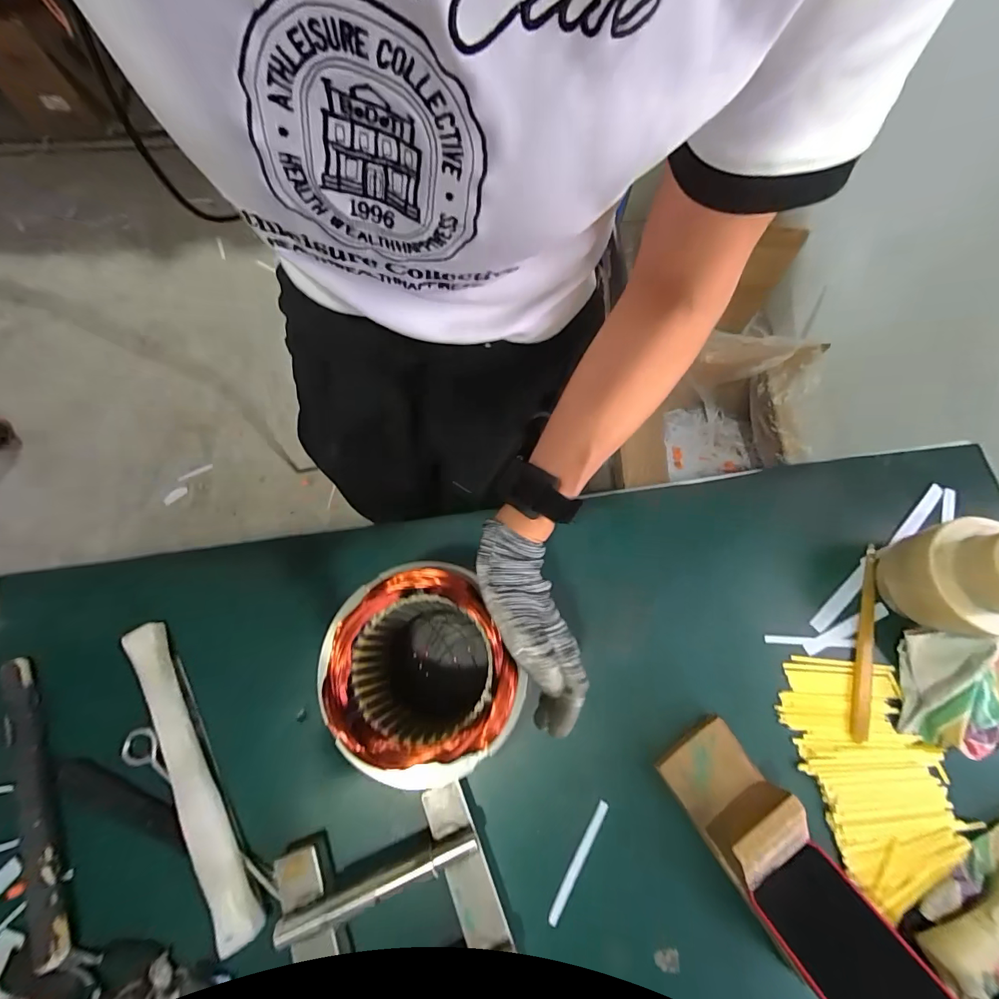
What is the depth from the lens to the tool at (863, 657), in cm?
47.6
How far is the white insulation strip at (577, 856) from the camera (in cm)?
41.3
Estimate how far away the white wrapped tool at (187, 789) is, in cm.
40.6
